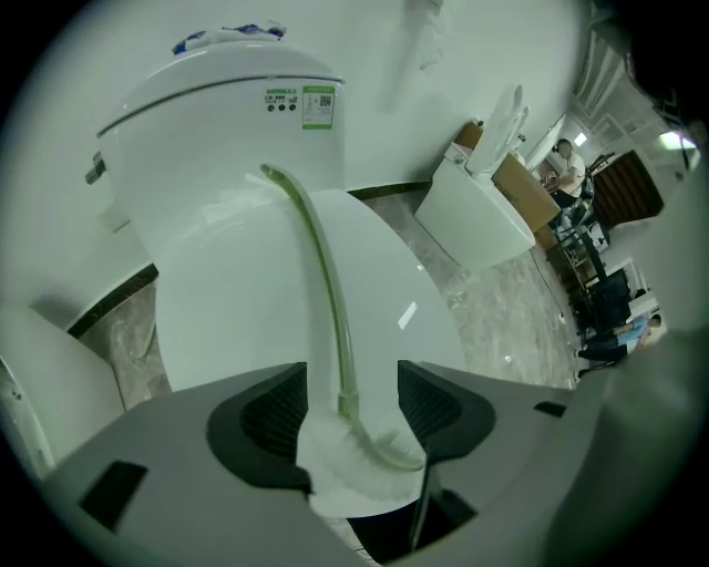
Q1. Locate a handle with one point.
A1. (322, 254)

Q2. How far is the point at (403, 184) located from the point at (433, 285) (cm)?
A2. 105.2 centimetres

